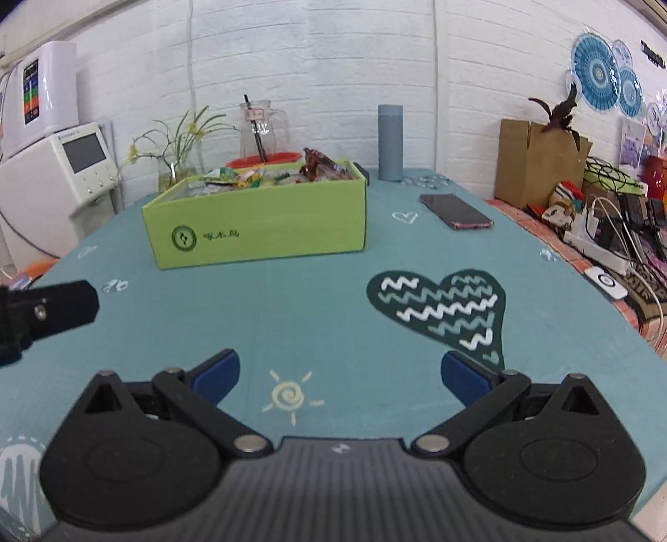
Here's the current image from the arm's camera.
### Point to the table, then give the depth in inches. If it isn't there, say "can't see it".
(556,299), 11.3in

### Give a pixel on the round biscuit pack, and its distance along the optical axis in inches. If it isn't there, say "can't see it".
can't see it

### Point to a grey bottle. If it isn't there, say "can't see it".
(389,141)

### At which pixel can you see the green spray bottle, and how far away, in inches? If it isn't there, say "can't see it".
can't see it

